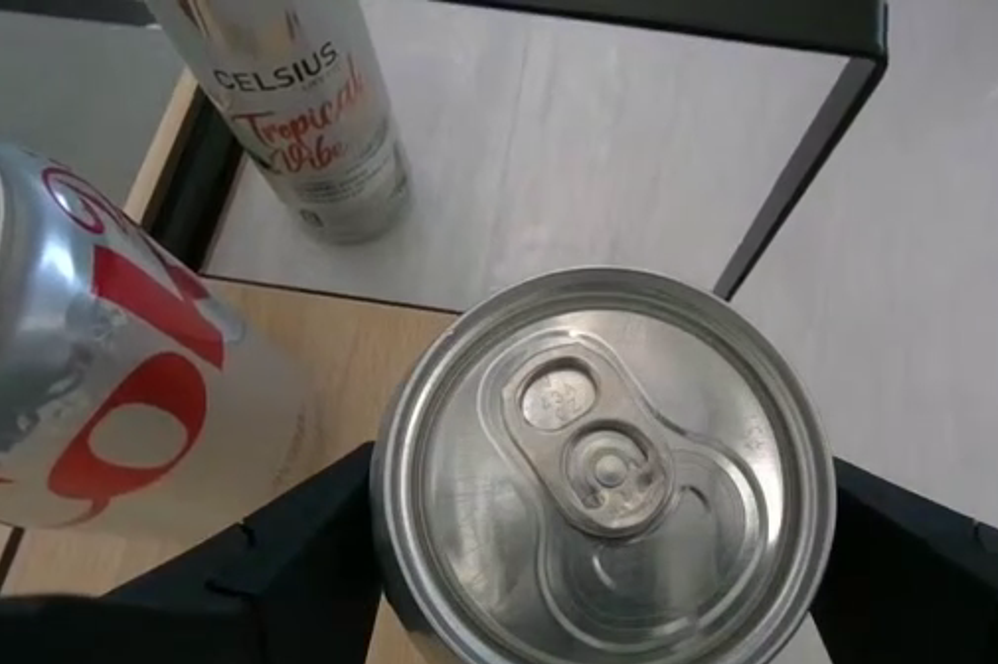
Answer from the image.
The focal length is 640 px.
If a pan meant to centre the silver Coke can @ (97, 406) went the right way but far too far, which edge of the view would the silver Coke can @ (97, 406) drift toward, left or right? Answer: right
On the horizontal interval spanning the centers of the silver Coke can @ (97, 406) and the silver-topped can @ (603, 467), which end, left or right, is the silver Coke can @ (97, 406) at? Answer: left
